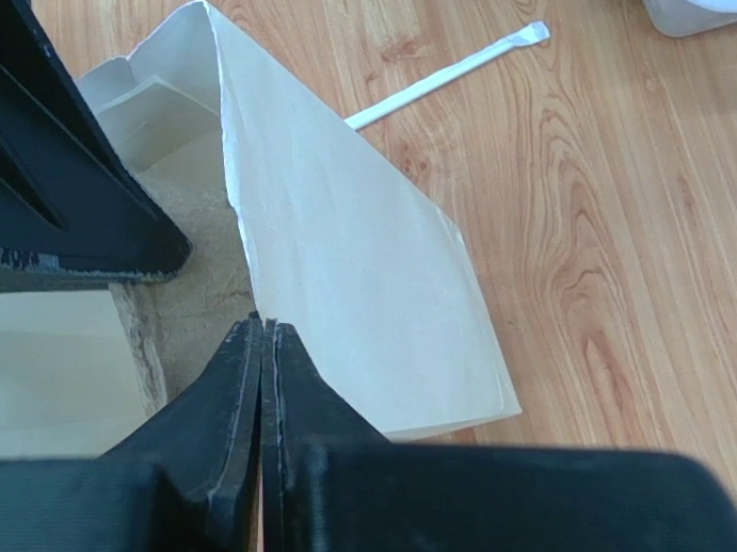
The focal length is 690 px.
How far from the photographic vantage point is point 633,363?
468mm

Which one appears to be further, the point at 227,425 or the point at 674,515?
the point at 227,425

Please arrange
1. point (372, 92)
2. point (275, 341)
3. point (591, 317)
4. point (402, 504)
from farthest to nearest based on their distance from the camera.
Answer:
point (372, 92), point (591, 317), point (275, 341), point (402, 504)

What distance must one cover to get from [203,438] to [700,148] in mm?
491

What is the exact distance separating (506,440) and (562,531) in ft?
1.447

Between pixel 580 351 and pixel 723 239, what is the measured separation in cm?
11.9

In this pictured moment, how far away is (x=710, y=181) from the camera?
1.616ft

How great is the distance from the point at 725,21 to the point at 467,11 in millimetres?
168

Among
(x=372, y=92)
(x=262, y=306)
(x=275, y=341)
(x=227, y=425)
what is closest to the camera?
(x=227, y=425)

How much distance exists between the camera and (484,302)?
0.463 metres

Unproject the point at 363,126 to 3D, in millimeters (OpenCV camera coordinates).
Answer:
(-5, -109, 502)

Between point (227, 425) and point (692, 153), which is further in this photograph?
point (692, 153)

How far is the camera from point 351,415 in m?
0.094

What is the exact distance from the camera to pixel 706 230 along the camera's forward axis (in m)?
0.486

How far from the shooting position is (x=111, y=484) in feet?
0.106

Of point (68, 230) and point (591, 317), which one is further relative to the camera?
point (591, 317)

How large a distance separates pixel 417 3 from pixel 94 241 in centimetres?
43.7

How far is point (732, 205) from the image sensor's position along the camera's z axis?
48.9 centimetres

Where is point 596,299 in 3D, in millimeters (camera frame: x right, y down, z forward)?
(146, 15, 477)

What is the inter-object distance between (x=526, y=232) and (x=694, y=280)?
10.8cm

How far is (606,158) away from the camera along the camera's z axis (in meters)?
0.497

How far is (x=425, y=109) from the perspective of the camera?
1.658 ft

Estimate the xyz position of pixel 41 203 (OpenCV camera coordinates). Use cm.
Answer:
(-6.8, -1.5, 13.4)
